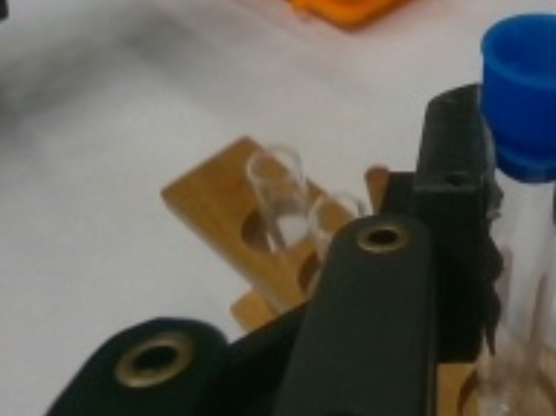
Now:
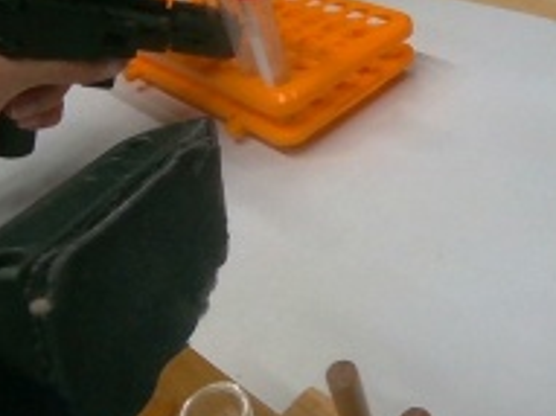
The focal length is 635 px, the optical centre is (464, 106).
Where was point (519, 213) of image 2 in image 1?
hidden
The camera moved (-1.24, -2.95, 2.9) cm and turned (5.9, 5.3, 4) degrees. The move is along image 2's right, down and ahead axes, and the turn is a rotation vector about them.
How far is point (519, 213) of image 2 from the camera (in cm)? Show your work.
In image 1: hidden, so can't triangulate
Estimated depth: about 33.7 cm
